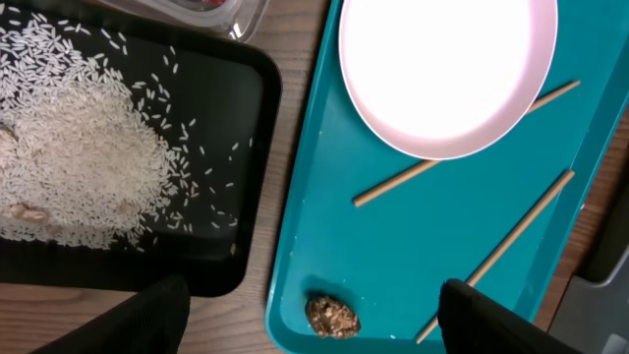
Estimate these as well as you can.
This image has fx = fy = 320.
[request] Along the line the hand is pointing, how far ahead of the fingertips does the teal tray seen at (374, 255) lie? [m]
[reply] The forward distance from the fingertips along the tool axis to the teal tray seen at (374, 255) is 0.175 m.
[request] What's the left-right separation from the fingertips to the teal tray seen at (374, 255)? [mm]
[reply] The lateral move that lines the hand up with the teal tray seen at (374, 255) is 58 mm right.
